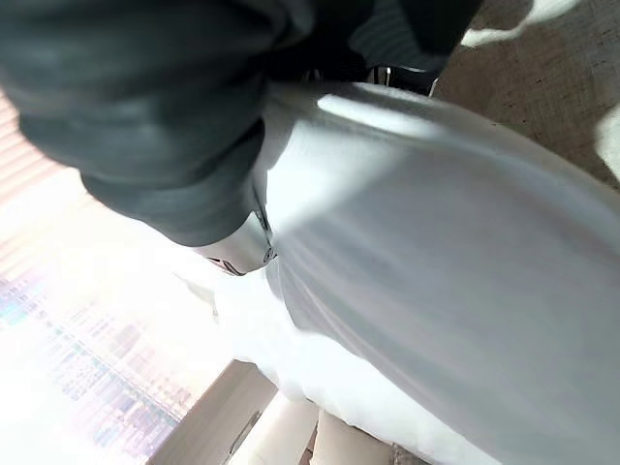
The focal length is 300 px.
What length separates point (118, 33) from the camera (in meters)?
0.092

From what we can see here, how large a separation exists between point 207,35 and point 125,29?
0.025 m

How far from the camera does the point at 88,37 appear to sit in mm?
91

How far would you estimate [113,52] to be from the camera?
95 millimetres

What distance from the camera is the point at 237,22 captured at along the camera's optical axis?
0.107 metres

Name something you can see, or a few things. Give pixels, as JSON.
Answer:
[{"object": "duvet", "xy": [436, 243]}]

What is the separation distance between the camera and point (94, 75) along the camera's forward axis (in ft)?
0.327

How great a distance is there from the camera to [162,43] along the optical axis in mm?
98

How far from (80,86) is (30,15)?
21mm

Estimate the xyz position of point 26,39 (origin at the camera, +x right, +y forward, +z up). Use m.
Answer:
(-0.083, 0.093, 0.064)

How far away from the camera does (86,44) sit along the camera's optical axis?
9.2 cm

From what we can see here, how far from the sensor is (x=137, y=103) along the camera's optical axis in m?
0.109

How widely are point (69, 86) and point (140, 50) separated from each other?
30 millimetres

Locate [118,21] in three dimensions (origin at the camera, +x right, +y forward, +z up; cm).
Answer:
(-5.2, 9.0, 6.6)
